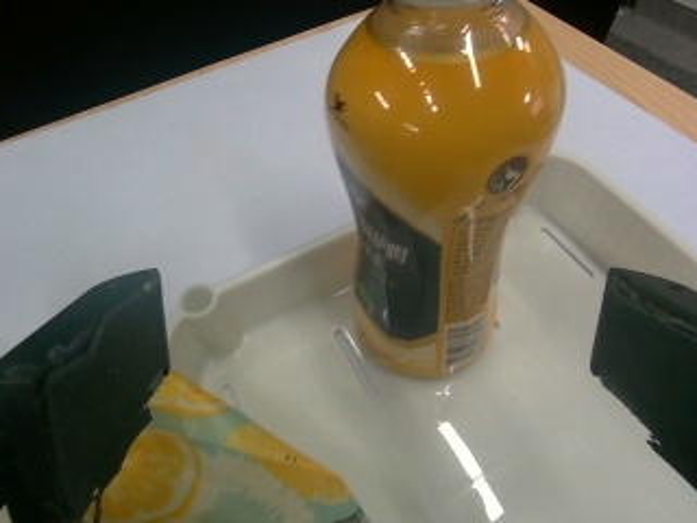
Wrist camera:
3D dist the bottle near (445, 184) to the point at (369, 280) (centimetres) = 6.4
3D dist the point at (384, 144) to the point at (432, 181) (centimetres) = 1.4
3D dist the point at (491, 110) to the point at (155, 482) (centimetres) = 12.0
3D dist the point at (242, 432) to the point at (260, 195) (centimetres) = 16.8
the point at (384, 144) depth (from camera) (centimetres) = 11.0
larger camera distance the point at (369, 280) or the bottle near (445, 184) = point at (369, 280)
